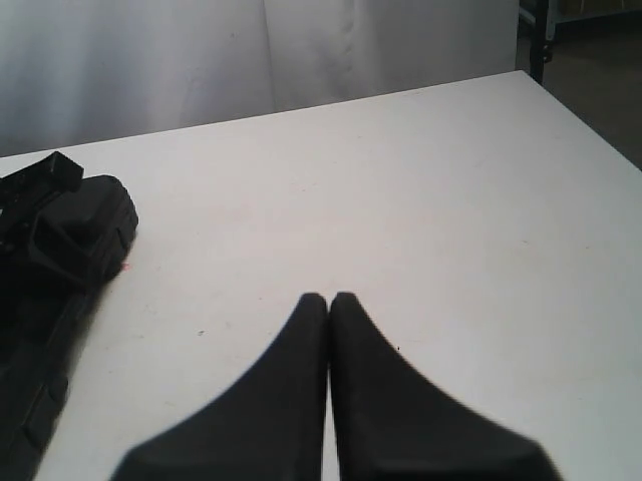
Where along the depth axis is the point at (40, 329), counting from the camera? About 33.5 cm.
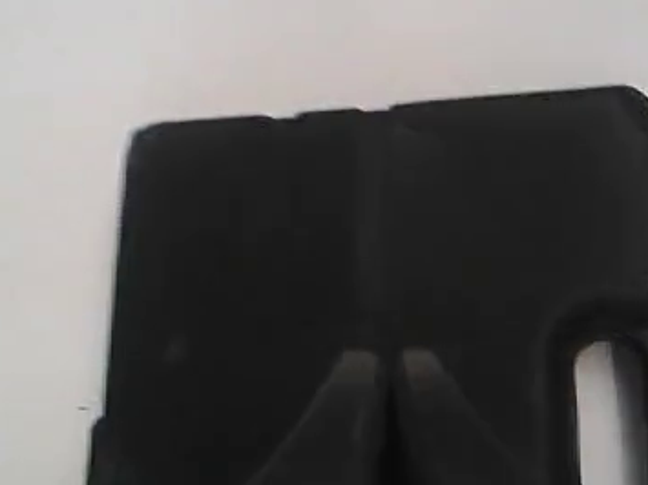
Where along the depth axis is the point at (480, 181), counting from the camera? About 32.8 cm.
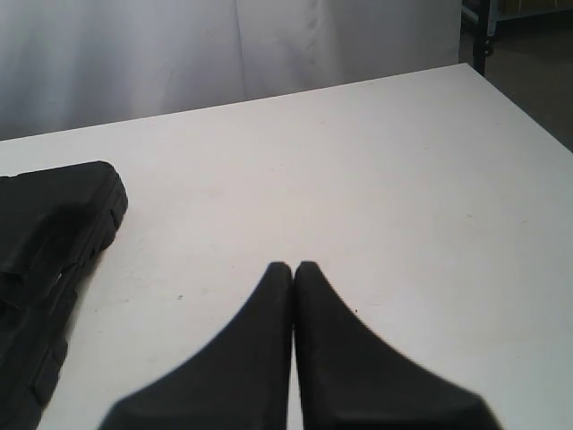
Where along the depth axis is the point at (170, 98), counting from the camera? About 83.0 cm.
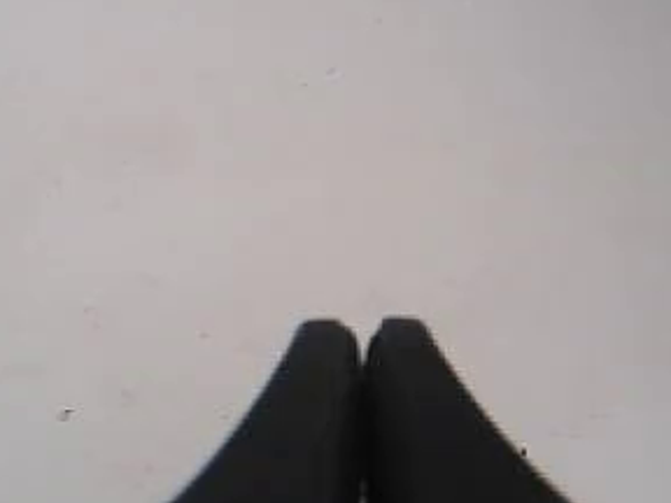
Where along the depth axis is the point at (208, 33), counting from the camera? About 55.3 cm.
